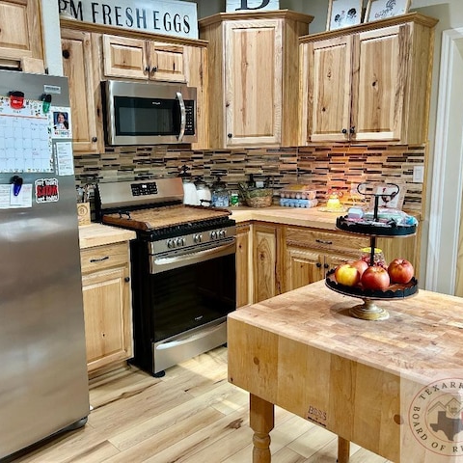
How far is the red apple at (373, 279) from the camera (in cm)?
149.7
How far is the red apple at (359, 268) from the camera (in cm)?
158.7
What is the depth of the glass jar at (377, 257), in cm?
165.5
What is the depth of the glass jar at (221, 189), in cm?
385.0
